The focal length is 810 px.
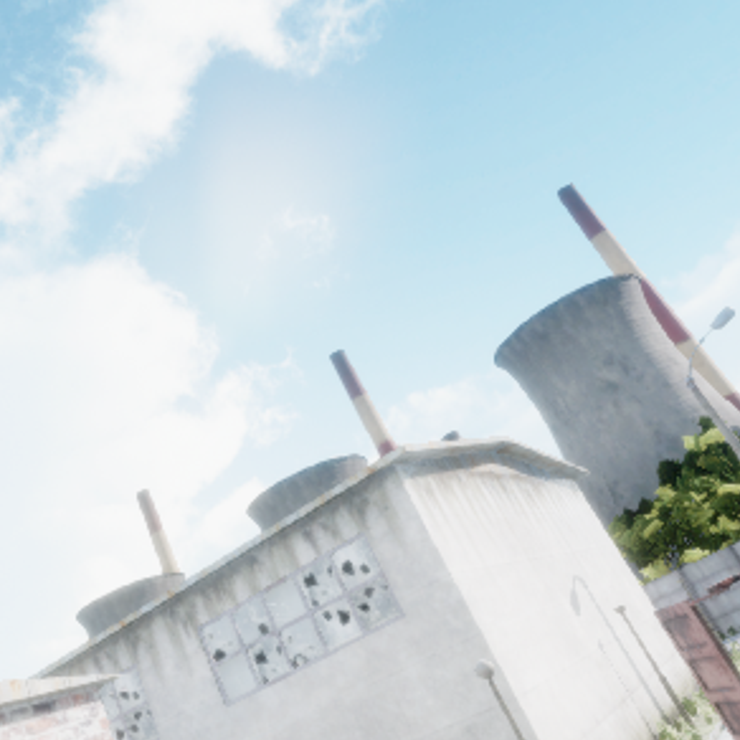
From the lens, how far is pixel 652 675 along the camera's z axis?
26405 mm

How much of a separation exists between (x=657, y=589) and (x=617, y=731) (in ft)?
93.3

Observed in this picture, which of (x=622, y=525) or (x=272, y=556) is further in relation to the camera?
(x=622, y=525)

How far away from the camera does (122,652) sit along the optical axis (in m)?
21.8

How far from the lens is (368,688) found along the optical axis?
18.6 meters

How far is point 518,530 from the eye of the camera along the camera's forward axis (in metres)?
24.0

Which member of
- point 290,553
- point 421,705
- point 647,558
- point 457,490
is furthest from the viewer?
point 647,558

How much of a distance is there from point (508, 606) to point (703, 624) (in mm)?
8850

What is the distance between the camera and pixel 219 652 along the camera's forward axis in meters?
35.4

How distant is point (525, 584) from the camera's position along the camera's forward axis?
71.6ft

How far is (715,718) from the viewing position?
76.7 ft

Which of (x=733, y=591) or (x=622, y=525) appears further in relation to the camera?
(x=622, y=525)

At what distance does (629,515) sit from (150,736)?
32.1 metres

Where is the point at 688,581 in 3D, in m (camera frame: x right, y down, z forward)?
(16.06, 11.44, 47.11)

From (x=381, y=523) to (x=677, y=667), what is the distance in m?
15.6

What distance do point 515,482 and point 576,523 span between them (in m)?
4.48

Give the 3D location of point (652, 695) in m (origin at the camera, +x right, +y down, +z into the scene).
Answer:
(7.66, 9.41, 25.16)

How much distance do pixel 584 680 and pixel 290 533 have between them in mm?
7959

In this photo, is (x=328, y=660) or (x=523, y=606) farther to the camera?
(x=523, y=606)

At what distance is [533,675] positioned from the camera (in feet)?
61.3

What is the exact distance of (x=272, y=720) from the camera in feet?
64.0

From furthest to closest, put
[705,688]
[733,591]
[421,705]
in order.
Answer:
[733,591]
[421,705]
[705,688]

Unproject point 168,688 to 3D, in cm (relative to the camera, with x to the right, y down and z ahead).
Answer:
(-548, 861, 2096)
